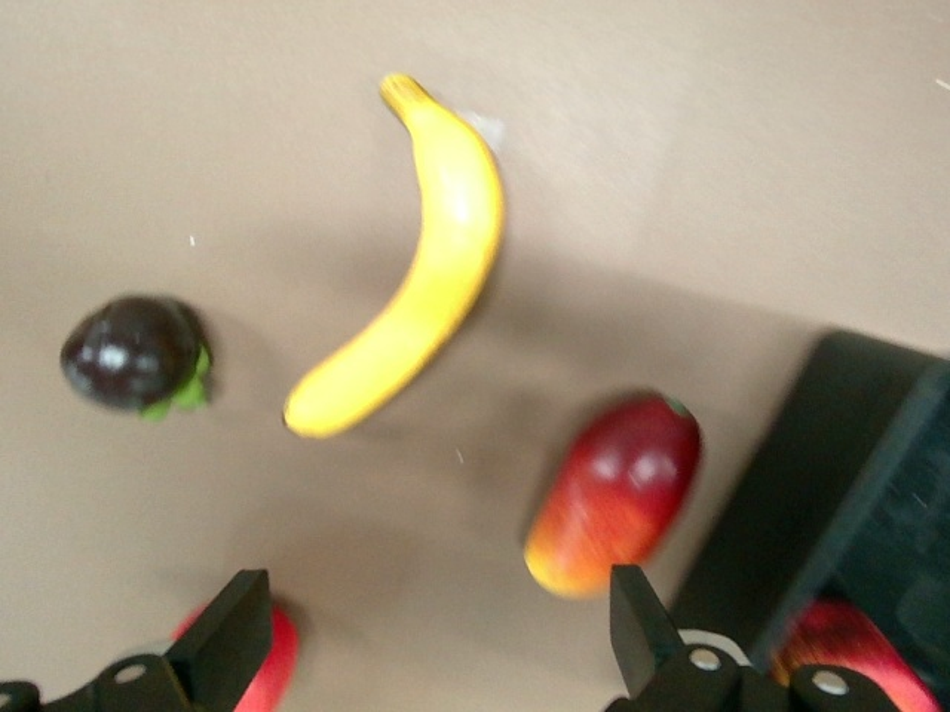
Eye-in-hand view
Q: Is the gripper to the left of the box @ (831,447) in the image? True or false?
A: True
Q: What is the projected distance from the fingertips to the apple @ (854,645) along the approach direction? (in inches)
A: 4.8 inches
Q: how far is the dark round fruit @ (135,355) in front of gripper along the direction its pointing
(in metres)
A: 0.123 metres
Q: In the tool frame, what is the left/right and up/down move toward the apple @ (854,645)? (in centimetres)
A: Right by 20.3 centimetres and down by 9.5 centimetres
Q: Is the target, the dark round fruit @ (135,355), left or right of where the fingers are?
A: Left
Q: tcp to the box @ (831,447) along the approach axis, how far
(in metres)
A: 0.081 metres
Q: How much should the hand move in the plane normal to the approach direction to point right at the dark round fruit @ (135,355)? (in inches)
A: Left by 6.3 inches and up by 2.2 inches
